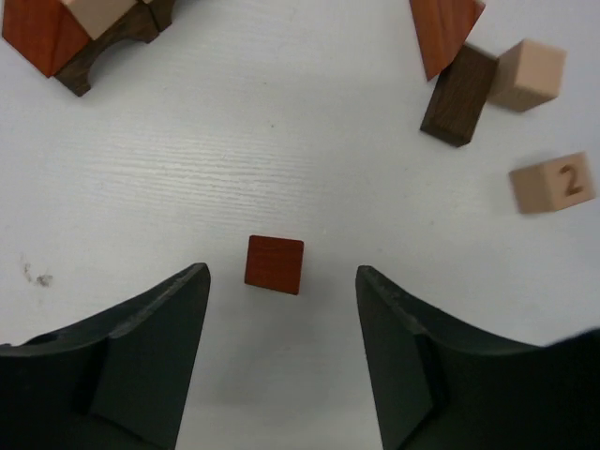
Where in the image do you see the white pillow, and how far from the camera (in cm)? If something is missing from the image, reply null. null
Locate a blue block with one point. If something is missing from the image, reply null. null
